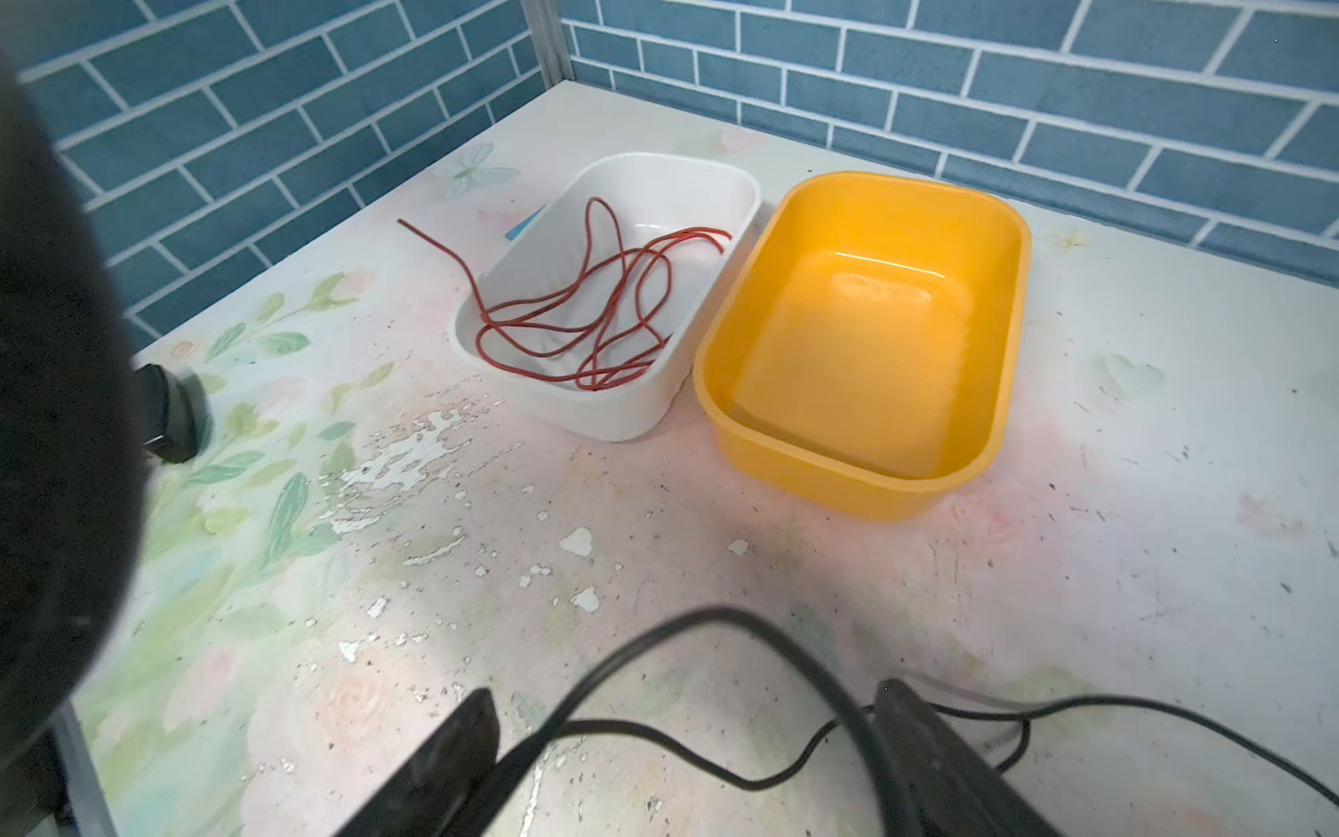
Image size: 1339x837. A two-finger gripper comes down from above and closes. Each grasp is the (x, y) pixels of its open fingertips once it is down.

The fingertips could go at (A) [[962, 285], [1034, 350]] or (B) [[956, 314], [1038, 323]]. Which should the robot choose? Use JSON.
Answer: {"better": "B", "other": "slips"}

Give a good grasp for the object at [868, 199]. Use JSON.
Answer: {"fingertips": [[946, 322], [1047, 310]]}

